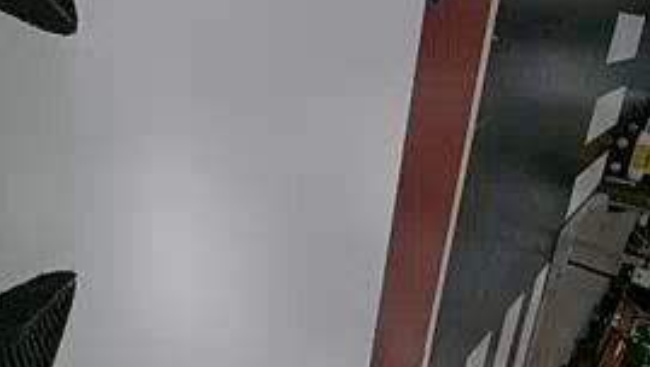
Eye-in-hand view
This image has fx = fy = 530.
The camera is separated from the surface at (627, 206) by 26 feet.
The distance from the camera to the surface at (414, 170) comes out to 9 feet.
Ranking the surface at (598, 39) and the surface at (209, 334) by depth, the farther comes out as the surface at (598, 39).
